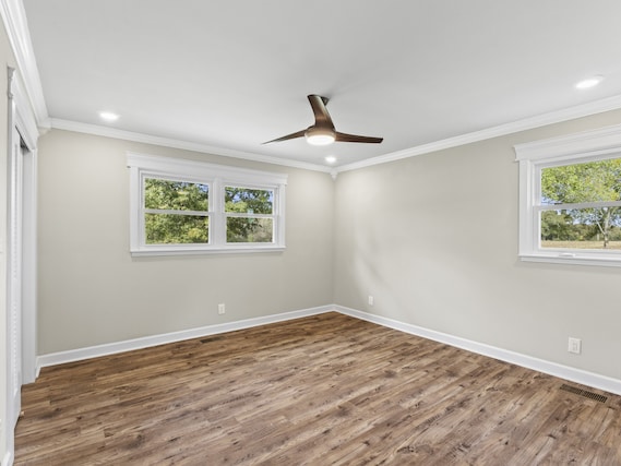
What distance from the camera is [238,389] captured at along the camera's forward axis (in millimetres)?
2974

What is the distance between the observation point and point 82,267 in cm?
368

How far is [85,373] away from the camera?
3299mm

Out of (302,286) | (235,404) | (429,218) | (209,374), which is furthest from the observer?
(302,286)

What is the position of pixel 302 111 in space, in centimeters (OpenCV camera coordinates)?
(-7, -115, 321)

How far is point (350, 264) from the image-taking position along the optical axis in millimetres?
5440

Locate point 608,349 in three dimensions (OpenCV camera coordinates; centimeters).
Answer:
(257, 101, 283)

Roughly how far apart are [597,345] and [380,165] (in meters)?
3.22

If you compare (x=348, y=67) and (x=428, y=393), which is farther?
(x=428, y=393)

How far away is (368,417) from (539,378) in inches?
71.7

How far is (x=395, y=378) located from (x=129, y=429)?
85.9 inches

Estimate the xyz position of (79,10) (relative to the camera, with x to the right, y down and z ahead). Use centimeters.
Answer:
(-121, -117, 182)

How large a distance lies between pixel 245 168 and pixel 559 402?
13.9 feet

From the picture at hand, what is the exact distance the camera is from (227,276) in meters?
4.63

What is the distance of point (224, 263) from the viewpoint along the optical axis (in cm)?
460

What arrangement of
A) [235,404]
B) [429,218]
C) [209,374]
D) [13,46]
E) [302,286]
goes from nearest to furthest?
[13,46] → [235,404] → [209,374] → [429,218] → [302,286]

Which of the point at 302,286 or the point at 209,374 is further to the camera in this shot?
the point at 302,286

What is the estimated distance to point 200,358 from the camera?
3.68m

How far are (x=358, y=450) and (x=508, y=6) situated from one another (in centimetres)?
265

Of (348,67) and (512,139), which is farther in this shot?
(512,139)

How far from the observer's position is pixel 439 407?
2616mm

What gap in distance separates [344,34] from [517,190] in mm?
2519

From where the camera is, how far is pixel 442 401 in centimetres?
271
